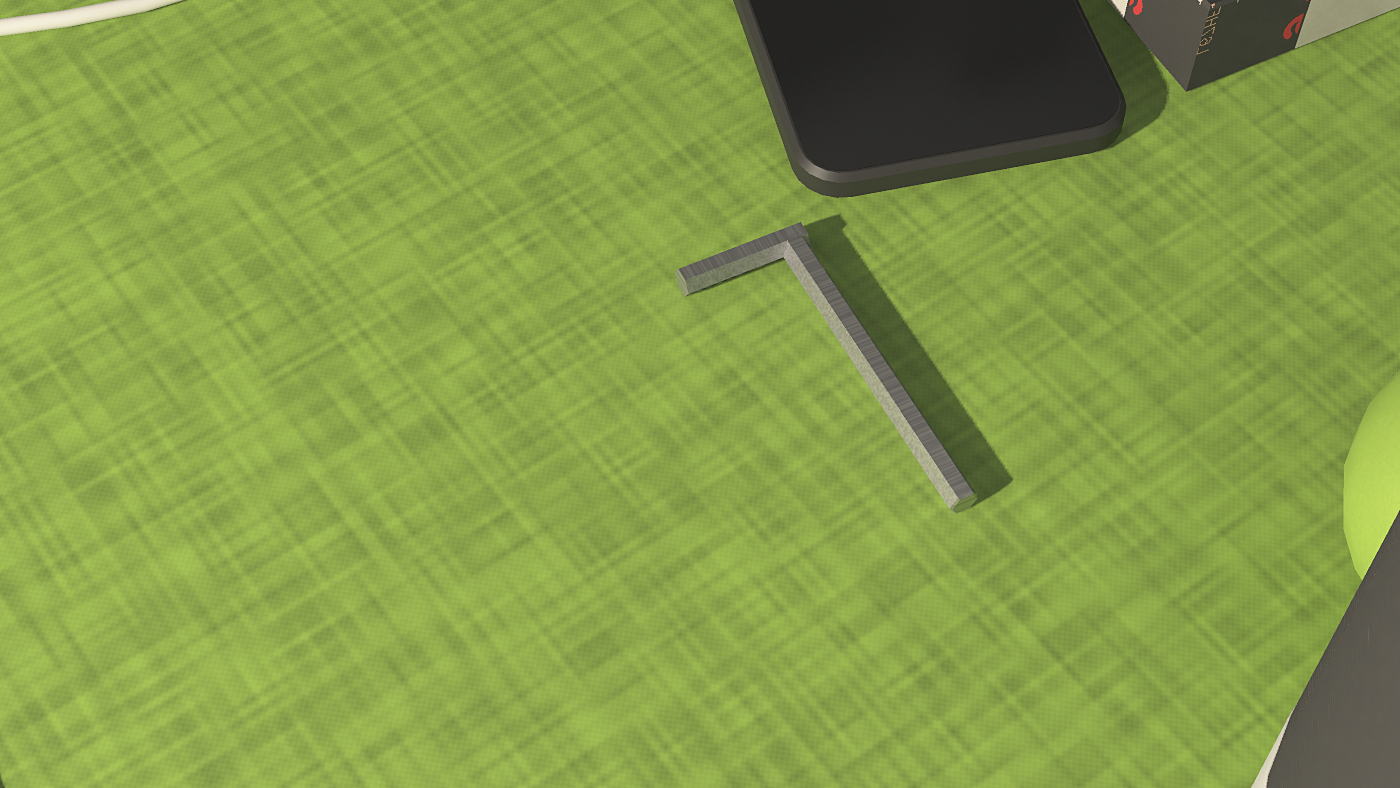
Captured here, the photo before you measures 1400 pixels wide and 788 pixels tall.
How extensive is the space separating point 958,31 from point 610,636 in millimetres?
168

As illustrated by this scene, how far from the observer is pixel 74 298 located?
442 mm

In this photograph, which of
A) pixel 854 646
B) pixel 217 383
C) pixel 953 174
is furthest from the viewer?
pixel 953 174

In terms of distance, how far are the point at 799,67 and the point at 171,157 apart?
0.140 meters

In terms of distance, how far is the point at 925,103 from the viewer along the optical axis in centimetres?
46.4

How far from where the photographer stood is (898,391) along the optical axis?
0.423 metres

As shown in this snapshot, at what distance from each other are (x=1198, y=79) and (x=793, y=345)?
0.386 feet

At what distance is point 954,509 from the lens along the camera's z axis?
1.348ft

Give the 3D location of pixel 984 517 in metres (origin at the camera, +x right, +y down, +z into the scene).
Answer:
(0.056, 0.024, 0.413)

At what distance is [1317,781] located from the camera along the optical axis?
18.8 cm

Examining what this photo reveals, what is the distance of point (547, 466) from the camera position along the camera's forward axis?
41.9 centimetres

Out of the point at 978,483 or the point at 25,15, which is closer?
the point at 978,483

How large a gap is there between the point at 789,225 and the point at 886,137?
29 mm

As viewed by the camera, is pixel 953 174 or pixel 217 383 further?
pixel 953 174

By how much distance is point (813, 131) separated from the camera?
0.459 m

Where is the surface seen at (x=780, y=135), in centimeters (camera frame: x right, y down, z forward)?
(1.8, -5.7, 46.7)

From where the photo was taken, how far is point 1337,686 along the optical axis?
7.33 inches
